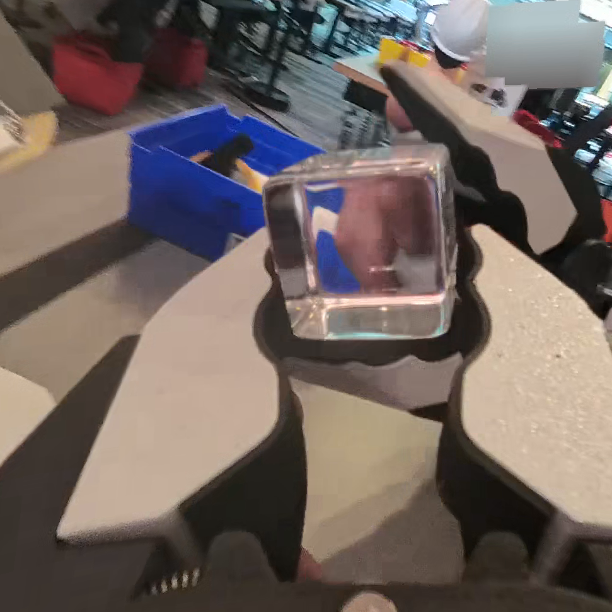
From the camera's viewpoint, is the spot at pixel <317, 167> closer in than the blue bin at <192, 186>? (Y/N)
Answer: Y
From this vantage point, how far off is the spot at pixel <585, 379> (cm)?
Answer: Looks like 7.7 cm.
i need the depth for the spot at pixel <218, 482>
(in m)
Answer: 0.070 m, roughly.
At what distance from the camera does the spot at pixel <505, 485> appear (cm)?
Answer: 6.4 cm, roughly.
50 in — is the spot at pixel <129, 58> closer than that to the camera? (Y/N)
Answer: N
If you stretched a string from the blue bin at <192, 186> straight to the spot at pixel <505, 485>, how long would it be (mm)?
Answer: About 484 mm, straight-line.
